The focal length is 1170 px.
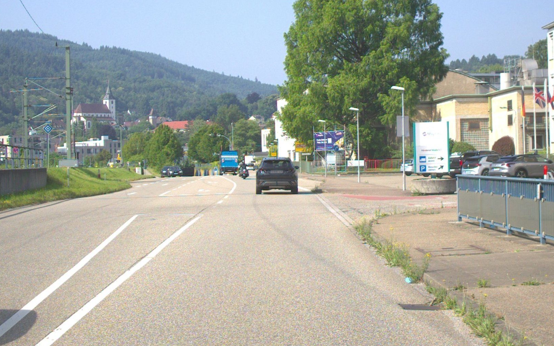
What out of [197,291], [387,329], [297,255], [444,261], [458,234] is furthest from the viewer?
[458,234]

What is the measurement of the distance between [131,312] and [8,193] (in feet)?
102

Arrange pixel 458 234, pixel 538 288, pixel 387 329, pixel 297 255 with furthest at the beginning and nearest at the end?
pixel 458 234 > pixel 297 255 > pixel 538 288 > pixel 387 329

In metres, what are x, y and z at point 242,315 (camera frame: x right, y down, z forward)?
(-0.35, 1.44, 11.86)

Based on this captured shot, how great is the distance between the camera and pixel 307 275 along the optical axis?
1621cm

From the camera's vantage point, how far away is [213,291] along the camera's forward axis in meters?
14.1

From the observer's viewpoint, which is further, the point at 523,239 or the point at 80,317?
the point at 523,239

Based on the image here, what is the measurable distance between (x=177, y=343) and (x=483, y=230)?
551 inches

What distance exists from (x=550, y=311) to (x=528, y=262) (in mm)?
5041

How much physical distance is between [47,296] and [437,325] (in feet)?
15.4

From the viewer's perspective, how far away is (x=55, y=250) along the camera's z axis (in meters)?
20.3

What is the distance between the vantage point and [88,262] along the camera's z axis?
17.8 m

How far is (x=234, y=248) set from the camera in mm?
20786

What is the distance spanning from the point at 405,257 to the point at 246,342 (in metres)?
7.37

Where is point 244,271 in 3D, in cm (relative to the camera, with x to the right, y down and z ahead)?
(-46, 140, 1674)

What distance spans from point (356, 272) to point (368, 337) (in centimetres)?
624

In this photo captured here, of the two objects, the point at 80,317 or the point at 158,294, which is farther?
the point at 158,294

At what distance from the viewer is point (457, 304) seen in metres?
12.2

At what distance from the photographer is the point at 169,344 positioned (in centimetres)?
1003

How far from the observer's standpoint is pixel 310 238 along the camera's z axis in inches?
940

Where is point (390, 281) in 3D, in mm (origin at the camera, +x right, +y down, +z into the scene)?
(1510, 1434, 15556)

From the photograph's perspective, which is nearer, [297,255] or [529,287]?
[529,287]

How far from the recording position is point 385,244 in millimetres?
20609
